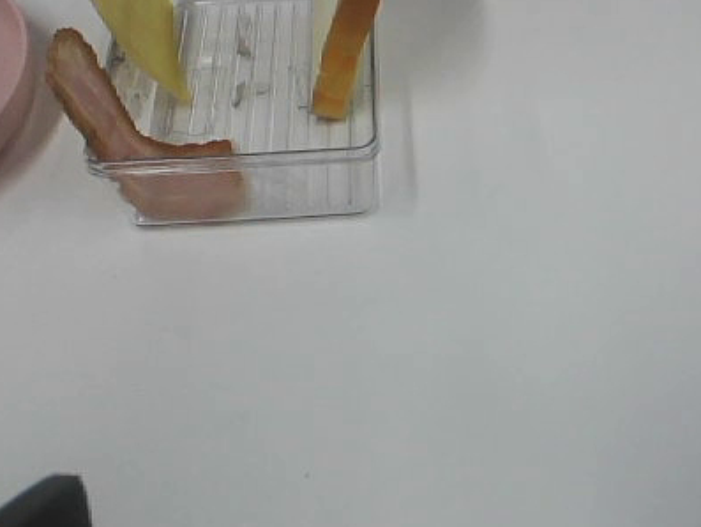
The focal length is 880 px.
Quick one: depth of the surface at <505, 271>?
Roughly 40.9 cm from the viewpoint.

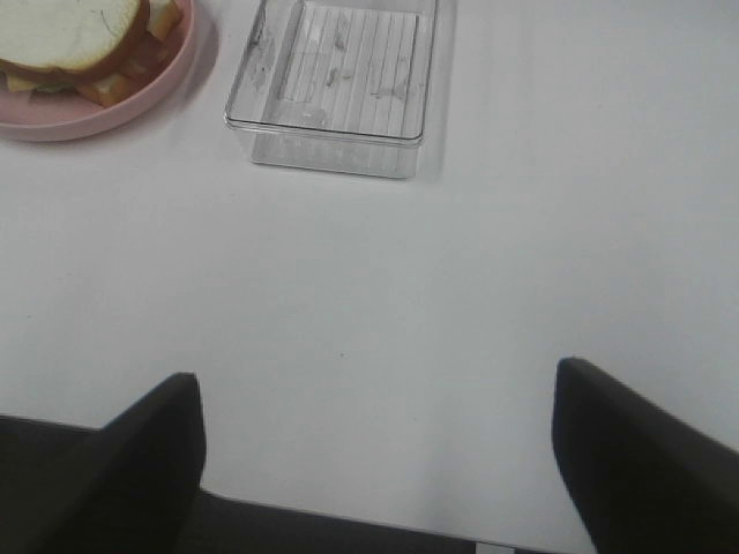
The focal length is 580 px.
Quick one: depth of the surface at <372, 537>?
Roughly 31.1 cm from the viewpoint.

